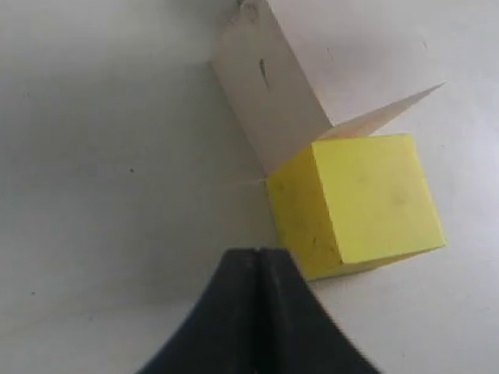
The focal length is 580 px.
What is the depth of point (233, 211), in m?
0.32
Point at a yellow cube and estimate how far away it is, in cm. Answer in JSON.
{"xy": [349, 198], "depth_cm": 27.6}
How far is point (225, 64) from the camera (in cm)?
33.6
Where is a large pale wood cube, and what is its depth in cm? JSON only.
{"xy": [323, 56], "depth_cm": 27.7}
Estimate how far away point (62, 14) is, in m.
0.33
